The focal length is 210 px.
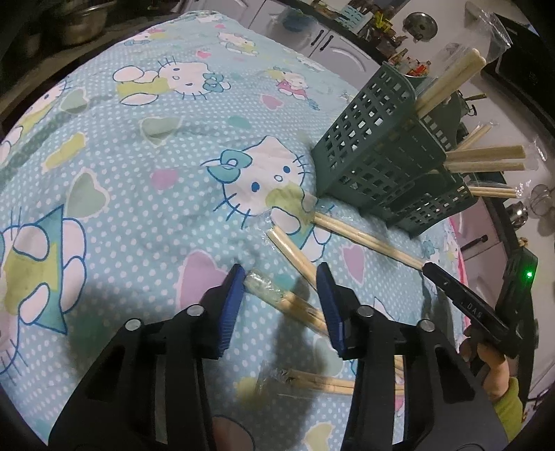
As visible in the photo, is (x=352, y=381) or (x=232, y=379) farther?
(x=352, y=381)

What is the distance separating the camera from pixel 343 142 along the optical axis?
0.559 ft

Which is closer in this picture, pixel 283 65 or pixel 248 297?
pixel 248 297

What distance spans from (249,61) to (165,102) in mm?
197

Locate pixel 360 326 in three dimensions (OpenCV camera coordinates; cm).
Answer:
(3.2, 4.1, 7.0)

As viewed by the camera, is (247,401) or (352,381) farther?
(352,381)

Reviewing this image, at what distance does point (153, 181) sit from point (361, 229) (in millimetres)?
176

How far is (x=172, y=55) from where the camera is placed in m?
0.185

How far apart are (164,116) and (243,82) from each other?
129 millimetres

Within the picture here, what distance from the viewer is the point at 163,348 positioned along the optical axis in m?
0.062

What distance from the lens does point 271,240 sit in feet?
0.448

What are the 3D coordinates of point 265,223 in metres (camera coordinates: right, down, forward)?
(-0.007, 0.001, 0.140)

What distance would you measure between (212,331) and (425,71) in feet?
6.203

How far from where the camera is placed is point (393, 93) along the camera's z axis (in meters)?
0.120

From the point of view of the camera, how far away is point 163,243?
0.331 ft

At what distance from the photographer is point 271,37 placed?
35.64 inches

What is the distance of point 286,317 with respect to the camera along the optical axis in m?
0.116

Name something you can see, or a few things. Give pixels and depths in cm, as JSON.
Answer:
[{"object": "dark green slotted utensil holder", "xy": [382, 156], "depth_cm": 14.5}, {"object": "patterned blue cloth", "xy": [138, 173], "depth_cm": 10.9}]
